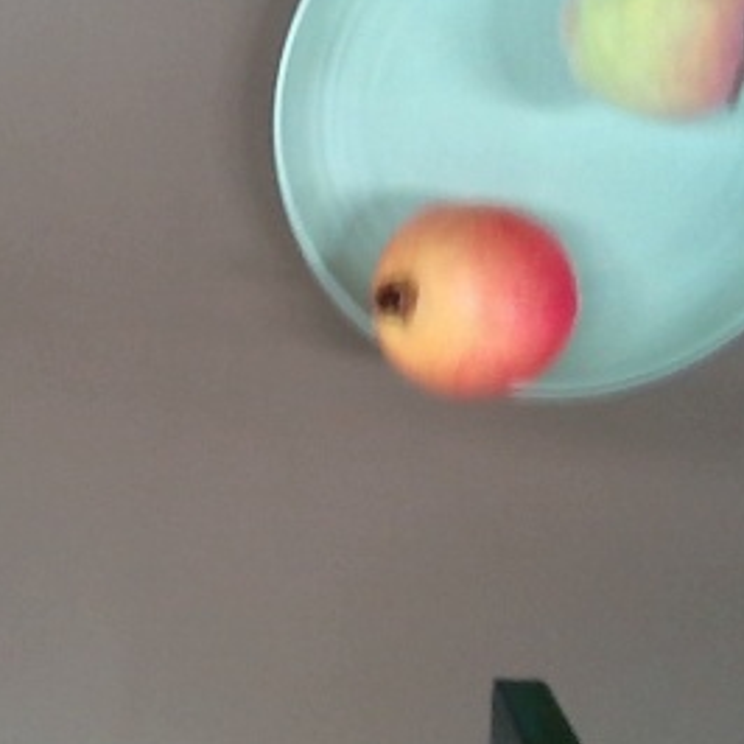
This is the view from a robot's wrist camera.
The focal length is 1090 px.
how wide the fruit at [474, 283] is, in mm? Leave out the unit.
81

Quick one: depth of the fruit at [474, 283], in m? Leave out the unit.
0.409

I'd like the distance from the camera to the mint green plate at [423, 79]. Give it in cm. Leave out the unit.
44.0

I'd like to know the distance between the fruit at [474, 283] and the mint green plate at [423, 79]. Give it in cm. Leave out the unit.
9.1

